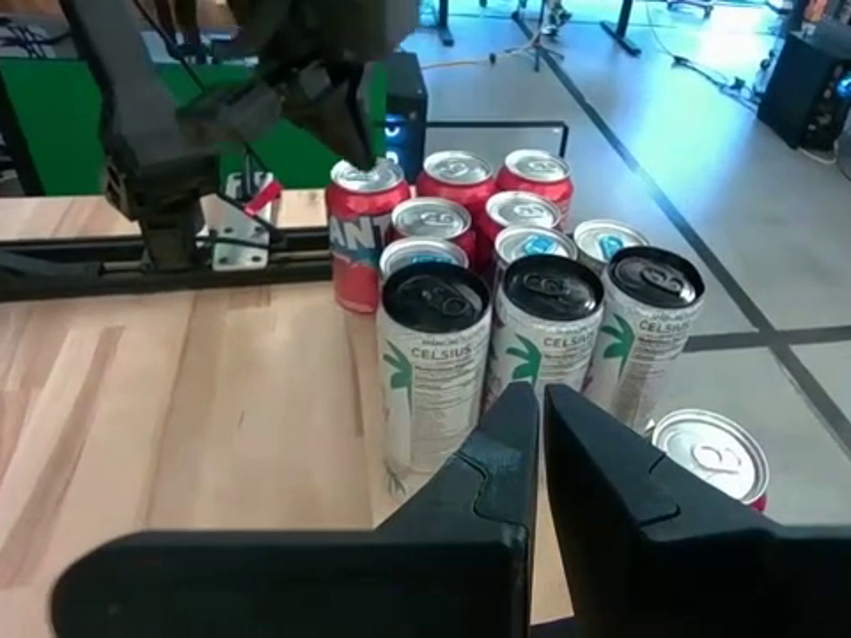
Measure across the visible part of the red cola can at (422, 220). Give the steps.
Physical span ~ 6.0 cm
Opposite edges: (392, 211), (475, 236)
Apparent span = sqrt((475 - 392)**2 + (236 - 211)**2) = 87 px
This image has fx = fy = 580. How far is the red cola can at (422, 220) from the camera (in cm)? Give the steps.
Depth = focal length * physical span / apparent span = 580 * 6.0 / 87 = 40.0 cm
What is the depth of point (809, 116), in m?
3.00
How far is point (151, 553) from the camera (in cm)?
3.4
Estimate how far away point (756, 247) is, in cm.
233.3
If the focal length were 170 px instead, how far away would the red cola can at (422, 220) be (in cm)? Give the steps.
Depth = focal length * physical span / apparent span = 170 * 6.0 / 87 = 11.7 cm
